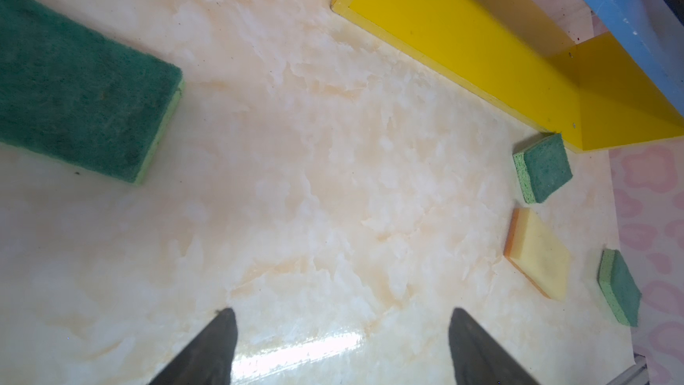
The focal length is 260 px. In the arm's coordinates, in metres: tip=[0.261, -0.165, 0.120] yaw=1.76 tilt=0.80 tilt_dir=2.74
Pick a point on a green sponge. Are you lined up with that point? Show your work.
Green sponge: at (66, 100)
Spot straight below the gripper: (260, 273)
Offset right in the picture ≈ -0.108 m
Offset up in the picture ≈ 0.092 m
Picture right, in the arm's axes = (cos(yaw), sin(yaw)) = (cos(1.76), sin(1.76)) = (-0.188, 0.982)
Picture up, in the arm's axes = (-sin(yaw), cos(yaw)) = (-0.982, -0.188)
Move = offset right × picture right + offset up × picture up = -0.108 × (-0.188, 0.982) + 0.092 × (-0.982, -0.188) = (-0.070, -0.123) m
Target = tip + move = (0.261, -0.165) + (-0.070, -0.123) = (0.191, -0.288) m
Length of the move = √((-0.070)² + (-0.123)²) = 0.142 m
Lined up (within 0.02 m)? 0.142 ≥ 0.02, so no
